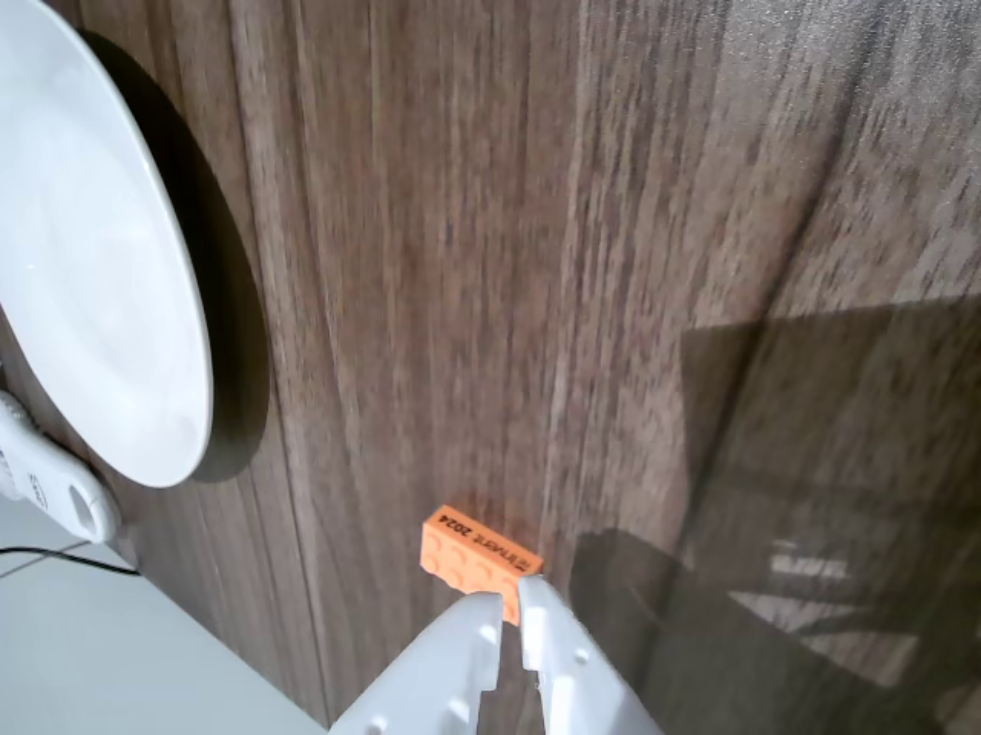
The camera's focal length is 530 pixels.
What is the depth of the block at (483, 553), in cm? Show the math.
True size: about 2.1 cm
Edges: (460, 591), (496, 533)
Size in pixels = sqrt((496 - 460)^2 + (591 - 533)^2) = 68 px
Distance = focal length * true size / size in pixels = 530 * 2.1 / 68 = 16.4 cm
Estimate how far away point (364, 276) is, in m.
0.154
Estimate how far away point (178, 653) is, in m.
0.386
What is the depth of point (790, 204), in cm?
8.8
